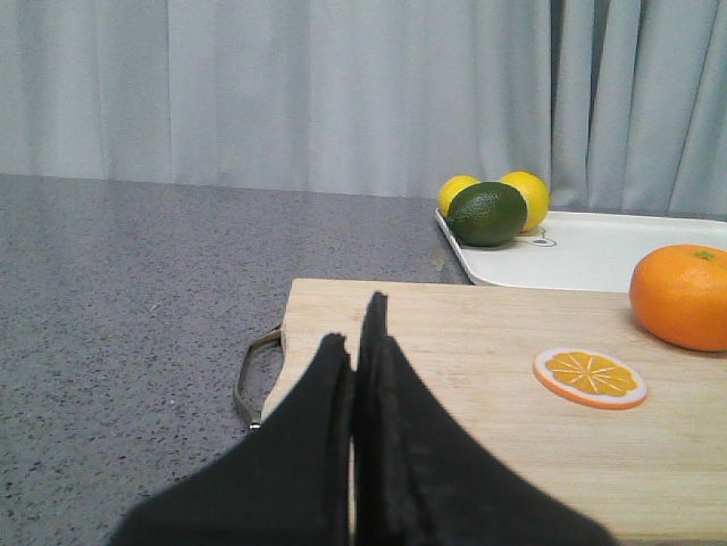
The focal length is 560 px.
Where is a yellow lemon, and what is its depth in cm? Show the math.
Pixel: (534, 190)
Opposite edges: (517, 170), (540, 221)
Apparent size = √((540 - 517)² + (221 - 170)²) = 56 px
True size ≈ 6.4 cm
Depth = focal length · true size / apparent size = 560 · 6.4 / 56 = 64.0 cm
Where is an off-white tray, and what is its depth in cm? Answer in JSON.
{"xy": [576, 250], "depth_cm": 57.8}
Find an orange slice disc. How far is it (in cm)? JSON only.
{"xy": [588, 378], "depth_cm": 30.0}
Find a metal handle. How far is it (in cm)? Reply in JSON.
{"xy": [251, 415], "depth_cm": 27.4}
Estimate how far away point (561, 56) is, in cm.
72.6
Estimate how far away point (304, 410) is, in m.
0.09
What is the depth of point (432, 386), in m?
0.29
